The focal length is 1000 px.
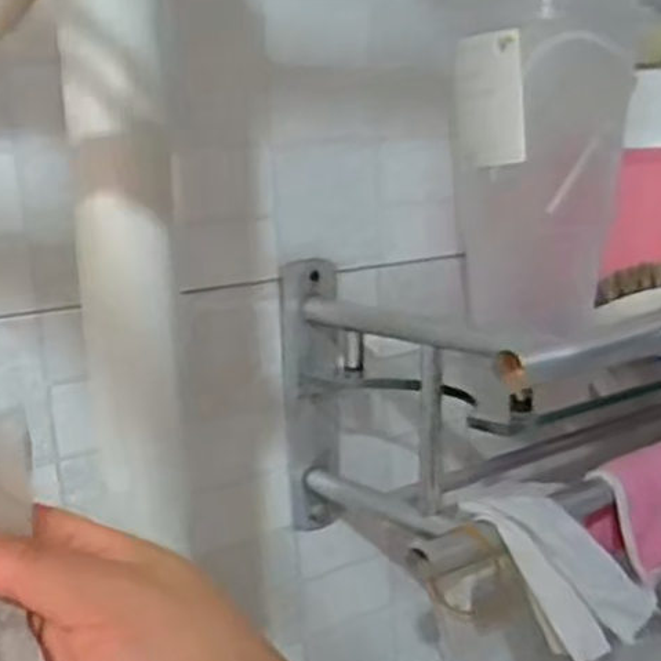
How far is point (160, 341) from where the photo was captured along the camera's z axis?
13.67 inches

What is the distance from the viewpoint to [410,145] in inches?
24.30

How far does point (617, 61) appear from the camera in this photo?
53.1 cm

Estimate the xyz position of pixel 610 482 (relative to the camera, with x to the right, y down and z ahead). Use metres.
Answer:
(0.159, 0.088, 0.567)

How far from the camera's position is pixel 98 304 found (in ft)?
1.135

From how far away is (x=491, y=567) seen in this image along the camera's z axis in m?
0.505

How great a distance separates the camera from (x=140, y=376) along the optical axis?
13.70 inches

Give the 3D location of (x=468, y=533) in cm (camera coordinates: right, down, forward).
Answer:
(7.1, 10.5, 50.5)

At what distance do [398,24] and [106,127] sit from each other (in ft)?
1.065

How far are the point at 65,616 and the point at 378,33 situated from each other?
17.16 inches

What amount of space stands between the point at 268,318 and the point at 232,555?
14.0 cm

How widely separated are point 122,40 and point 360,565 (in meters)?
0.415

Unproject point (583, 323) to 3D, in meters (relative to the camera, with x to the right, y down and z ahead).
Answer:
(0.144, -0.002, 0.582)

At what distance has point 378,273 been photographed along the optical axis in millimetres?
636

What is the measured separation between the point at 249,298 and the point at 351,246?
0.082m

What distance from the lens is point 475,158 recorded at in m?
0.559

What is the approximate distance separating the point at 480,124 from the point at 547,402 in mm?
181

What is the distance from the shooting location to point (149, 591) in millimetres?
271
